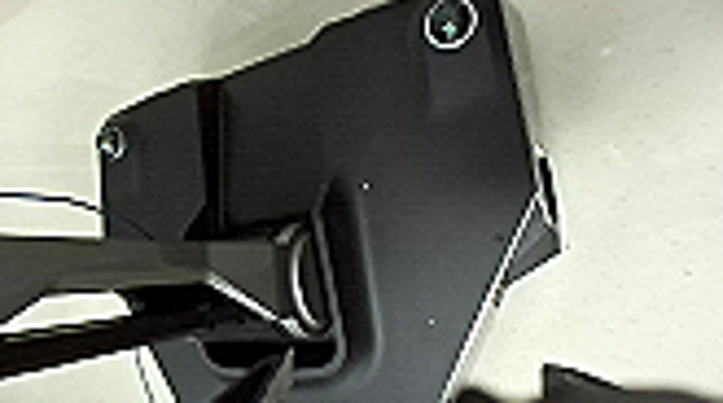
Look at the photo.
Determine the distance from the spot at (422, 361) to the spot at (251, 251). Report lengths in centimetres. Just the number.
21.0
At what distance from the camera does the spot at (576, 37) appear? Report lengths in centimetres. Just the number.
61.4
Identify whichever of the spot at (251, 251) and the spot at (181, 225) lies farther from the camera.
spot at (181, 225)
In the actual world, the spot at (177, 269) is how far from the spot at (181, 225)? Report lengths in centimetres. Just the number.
30.6
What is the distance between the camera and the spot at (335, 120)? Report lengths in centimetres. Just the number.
46.5
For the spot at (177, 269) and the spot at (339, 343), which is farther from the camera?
spot at (339, 343)
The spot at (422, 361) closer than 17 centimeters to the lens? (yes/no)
no
